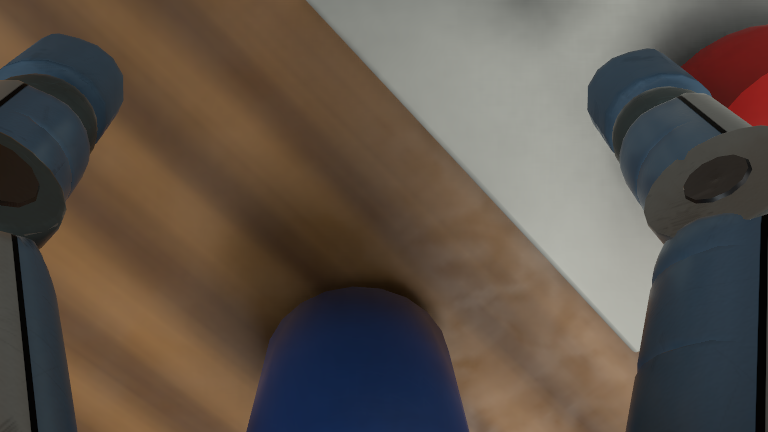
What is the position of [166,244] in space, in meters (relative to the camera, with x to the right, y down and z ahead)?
(-0.095, 0.012, 0.242)

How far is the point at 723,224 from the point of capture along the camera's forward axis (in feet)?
0.221

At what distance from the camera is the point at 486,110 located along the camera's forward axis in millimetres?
171

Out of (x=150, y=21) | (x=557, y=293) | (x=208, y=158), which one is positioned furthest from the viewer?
(x=557, y=293)

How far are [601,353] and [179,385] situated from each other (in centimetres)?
20.8

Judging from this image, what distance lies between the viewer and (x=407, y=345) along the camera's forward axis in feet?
0.688

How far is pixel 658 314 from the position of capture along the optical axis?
0.066m

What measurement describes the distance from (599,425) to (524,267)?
10.6cm

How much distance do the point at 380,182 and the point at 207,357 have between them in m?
0.120

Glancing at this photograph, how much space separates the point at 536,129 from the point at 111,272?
0.626 feet

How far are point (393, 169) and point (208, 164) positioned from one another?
7.7cm

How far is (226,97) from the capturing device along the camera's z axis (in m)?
0.220

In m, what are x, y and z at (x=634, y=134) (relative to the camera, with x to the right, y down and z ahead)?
(0.045, -0.015, 0.099)

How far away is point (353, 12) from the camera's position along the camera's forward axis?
15.8 cm

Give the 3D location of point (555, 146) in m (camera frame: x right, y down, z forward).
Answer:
(0.054, -0.022, 0.176)

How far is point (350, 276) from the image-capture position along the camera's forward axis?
0.825ft

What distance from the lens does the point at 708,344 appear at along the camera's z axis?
0.189 feet

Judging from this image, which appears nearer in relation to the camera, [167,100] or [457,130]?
[457,130]

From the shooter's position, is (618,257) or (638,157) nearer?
(638,157)

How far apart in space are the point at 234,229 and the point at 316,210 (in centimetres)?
3.7

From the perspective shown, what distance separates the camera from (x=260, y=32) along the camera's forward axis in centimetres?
21.1

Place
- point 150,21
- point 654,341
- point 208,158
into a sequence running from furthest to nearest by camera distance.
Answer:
point 208,158, point 150,21, point 654,341
